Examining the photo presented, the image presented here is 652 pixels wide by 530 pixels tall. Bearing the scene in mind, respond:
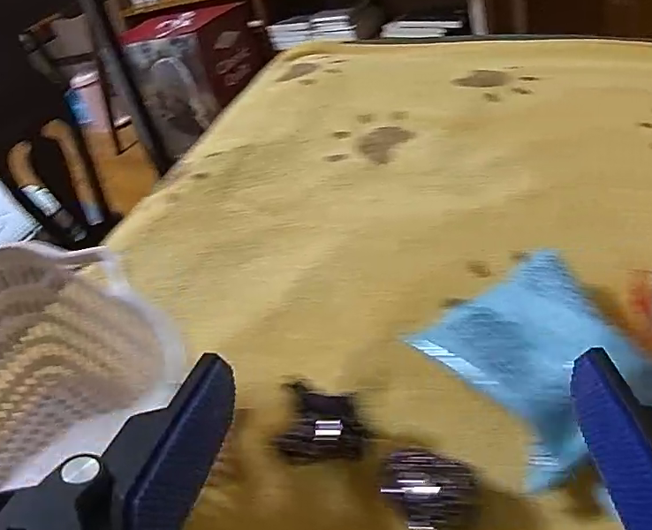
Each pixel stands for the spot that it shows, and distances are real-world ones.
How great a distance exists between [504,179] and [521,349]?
0.15m

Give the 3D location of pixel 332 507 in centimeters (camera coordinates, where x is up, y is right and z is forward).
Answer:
(-10.1, 0.0, 21.1)

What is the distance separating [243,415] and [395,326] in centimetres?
8.7

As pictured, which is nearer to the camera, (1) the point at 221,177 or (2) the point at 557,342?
(2) the point at 557,342

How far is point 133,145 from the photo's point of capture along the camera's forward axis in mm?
2348

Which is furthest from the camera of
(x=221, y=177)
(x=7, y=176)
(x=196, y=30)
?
(x=196, y=30)

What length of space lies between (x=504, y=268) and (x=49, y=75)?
2.227 feet

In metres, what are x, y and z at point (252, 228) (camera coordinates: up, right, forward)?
(0.023, -0.047, 0.346)

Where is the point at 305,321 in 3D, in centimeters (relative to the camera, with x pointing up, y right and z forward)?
(-2.9, -1.1, 28.4)

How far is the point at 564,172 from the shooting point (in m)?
0.31

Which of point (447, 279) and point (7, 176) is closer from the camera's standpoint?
point (447, 279)

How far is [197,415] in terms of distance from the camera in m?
0.10

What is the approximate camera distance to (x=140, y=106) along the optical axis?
2.592 ft

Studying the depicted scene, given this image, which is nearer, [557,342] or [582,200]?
[557,342]

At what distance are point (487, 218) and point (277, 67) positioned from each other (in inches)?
12.00

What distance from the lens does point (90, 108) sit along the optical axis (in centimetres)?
259.8

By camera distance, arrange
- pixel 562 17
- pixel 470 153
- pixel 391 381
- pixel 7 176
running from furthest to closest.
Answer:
pixel 562 17, pixel 7 176, pixel 470 153, pixel 391 381

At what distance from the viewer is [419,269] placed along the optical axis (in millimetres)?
290

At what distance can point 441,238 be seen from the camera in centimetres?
30.1

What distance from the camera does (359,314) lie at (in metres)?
0.28

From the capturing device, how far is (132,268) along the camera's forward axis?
342 millimetres

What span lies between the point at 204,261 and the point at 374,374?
0.14m

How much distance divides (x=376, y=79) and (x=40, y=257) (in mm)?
309
